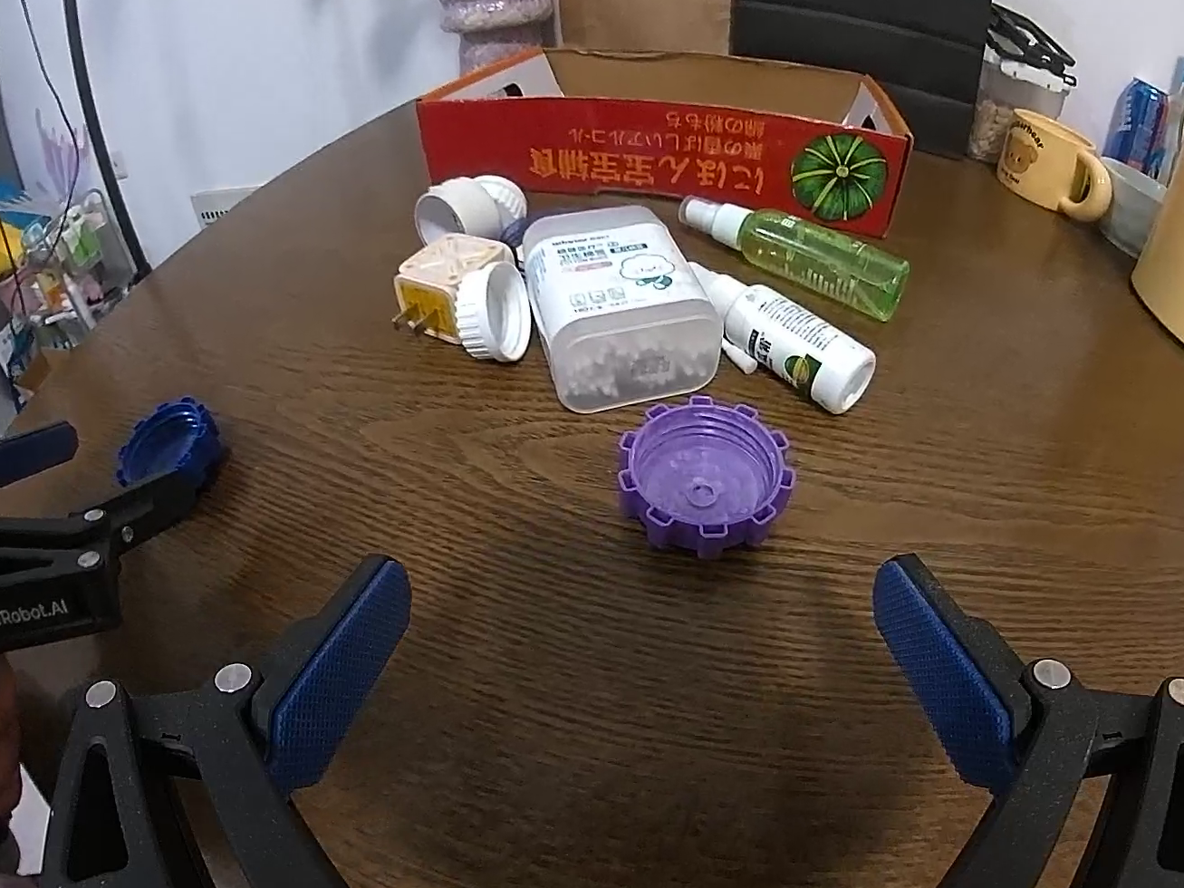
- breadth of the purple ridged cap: 5.2 cm
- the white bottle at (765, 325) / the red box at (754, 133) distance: 15.2 cm
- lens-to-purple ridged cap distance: 17.5 cm
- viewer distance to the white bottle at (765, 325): 21.2 cm
